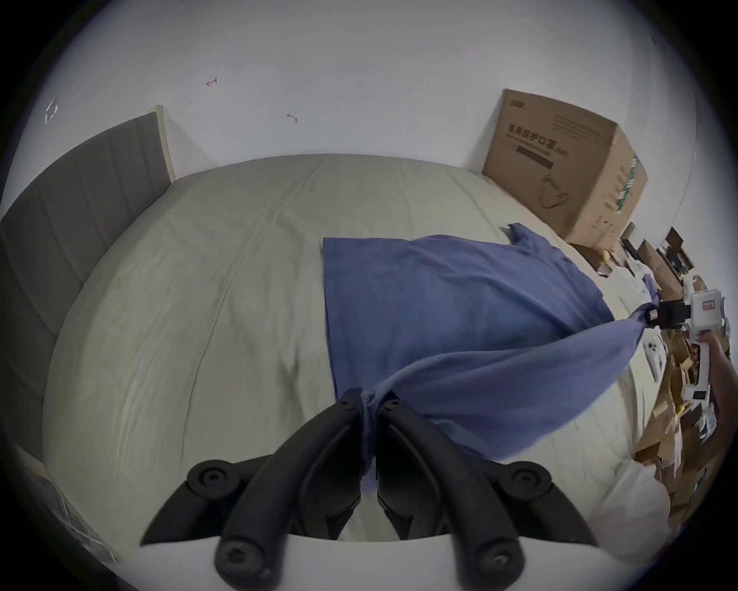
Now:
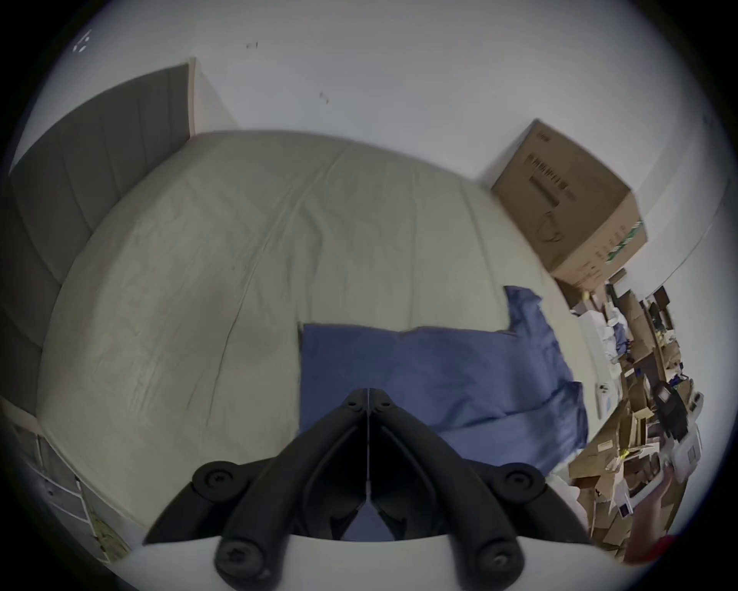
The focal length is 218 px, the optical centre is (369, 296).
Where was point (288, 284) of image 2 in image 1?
[266, 296]
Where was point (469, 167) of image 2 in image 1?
[453, 155]
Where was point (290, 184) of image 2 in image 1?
[267, 200]
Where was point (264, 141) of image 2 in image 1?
[241, 171]
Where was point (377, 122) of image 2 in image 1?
[350, 131]
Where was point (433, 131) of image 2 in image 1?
[408, 127]
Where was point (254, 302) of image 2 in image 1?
[228, 321]
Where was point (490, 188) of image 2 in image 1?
[480, 171]
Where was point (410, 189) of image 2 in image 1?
[396, 182]
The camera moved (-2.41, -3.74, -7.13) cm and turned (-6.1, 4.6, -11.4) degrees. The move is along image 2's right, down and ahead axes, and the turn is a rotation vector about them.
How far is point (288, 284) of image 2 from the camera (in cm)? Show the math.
Match in image 1: (266, 296)
Lens distortion: too large to triangulate
Depth ≈ 31.5 cm
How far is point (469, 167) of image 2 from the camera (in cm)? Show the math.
Match in image 1: (453, 155)
Lens distortion: too large to triangulate
Depth ≈ 88.9 cm
